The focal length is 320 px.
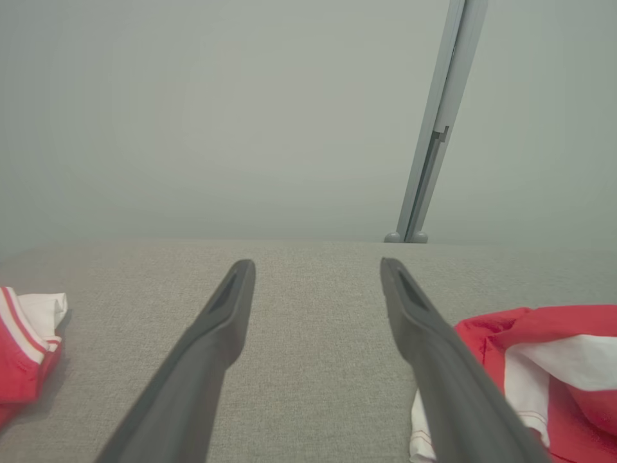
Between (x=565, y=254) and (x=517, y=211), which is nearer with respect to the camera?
(x=565, y=254)

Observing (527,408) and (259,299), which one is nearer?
(527,408)

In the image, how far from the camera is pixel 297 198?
2.410 feet

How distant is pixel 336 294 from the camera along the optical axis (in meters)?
0.355

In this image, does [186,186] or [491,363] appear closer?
[491,363]

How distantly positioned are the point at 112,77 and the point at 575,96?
94.9 cm

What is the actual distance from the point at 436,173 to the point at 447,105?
150 millimetres

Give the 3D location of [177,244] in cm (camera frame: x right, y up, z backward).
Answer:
(-18.6, -1.9, -45.4)

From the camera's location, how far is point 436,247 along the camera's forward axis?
1.617 ft

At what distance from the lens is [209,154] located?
2.202 feet

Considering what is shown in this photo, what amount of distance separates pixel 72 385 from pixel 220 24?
581mm

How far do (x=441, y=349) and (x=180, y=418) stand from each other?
5.6 cm

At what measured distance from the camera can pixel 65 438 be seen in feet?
0.685

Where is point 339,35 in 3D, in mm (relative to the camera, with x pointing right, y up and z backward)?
(58, 361, -587)

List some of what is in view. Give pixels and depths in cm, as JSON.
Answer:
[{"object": "garment", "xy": [605, 380], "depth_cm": 20.3}]

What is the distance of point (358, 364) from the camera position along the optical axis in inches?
10.65

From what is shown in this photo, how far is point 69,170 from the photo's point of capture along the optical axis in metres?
0.660

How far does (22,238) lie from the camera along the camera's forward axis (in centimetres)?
72.1
